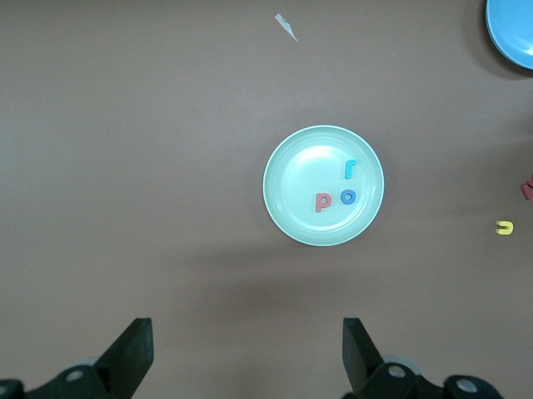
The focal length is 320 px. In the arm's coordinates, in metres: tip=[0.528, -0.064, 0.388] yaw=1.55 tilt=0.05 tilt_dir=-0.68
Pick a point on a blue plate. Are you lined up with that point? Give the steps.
Blue plate: at (322, 180)
Spot straight below the gripper: (269, 212)
Gap right in the image ~ 0.089 m
Gap up in the image ~ 0.050 m
Image right, in the arm's axes = (cos(yaw), sin(yaw)) = (cos(1.55), sin(1.55)) = (0.021, 1.000)
Image up, in the arm's axes = (-sin(yaw), cos(yaw)) = (-1.000, 0.021)
Move = gap right * image right + gap up * image up = 0.089 * (0.021, 1.000) + 0.050 * (-1.000, 0.021) = (-0.048, 0.090) m
New position = tip + move = (0.528, -0.064) + (-0.048, 0.090) = (0.480, 0.026) m
Distance to move = sqrt((-0.048)**2 + 0.090**2) = 0.102 m
Lined up (within 0.02 m)? 0.102 >= 0.02, so no
